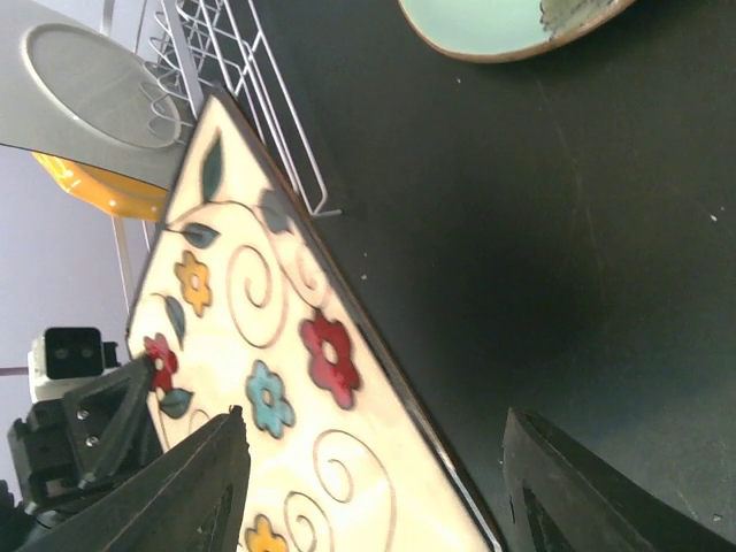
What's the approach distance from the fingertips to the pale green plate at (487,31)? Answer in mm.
191 mm
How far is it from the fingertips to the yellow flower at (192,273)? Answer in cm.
17.2 cm
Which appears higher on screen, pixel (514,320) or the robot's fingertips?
pixel (514,320)
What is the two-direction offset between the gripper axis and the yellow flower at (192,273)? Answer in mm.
95 mm to the left; 29 mm down
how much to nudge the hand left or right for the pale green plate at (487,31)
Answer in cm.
5.7 cm to the right
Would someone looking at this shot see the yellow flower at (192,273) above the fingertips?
yes
